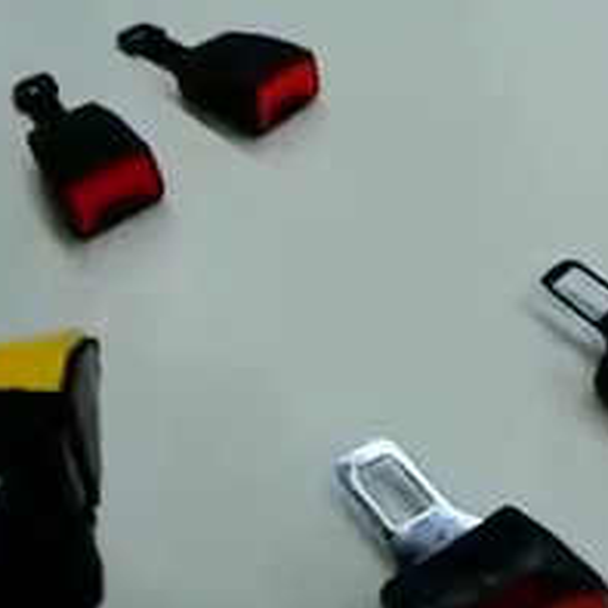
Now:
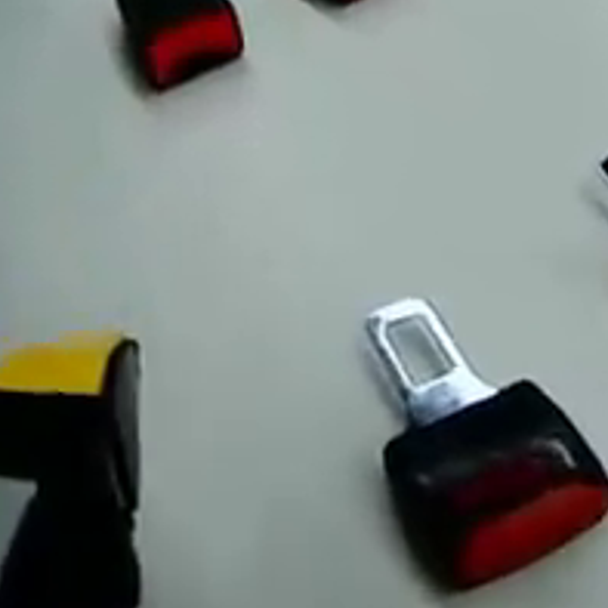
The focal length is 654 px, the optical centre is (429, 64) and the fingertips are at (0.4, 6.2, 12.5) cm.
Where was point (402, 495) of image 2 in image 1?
out of view
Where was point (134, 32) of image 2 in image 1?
[50, 177]
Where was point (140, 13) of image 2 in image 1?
[54, 157]
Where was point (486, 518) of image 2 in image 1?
out of view
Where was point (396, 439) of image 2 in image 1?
[392, 580]
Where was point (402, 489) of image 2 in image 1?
out of view
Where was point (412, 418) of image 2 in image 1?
[401, 557]
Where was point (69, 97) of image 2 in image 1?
out of view
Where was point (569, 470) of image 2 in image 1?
[566, 583]
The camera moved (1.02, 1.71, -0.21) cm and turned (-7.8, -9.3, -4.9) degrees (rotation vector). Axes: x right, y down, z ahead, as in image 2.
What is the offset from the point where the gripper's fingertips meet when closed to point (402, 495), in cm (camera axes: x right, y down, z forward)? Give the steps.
In image 1: out of view, so can't triangulate
Estimated depth: about 13.6 cm
Right of the camera: about -0.7 cm
Down from the camera: about 10.7 cm
Offset = (right, down, depth) - fingertips = (-0.7, 10.7, 13.6) - (0.4, 6.2, 12.5) = (-1.1, 4.5, 1.1) cm
If I closed now, would that point be between the fingertips? no
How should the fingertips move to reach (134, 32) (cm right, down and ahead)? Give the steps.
In image 1: (50, 177)
Lens distortion: too large to triangulate
Estimated depth: about 27.1 cm
Right of the camera: about -13.2 cm
Down from the camera: about -1.4 cm
Offset = (right, down, depth) - fingertips = (-13.2, -1.4, 27.1) - (0.4, 6.2, 12.5) = (-13.6, -7.6, 14.6) cm
If I closed now, would that point be between the fingertips? no
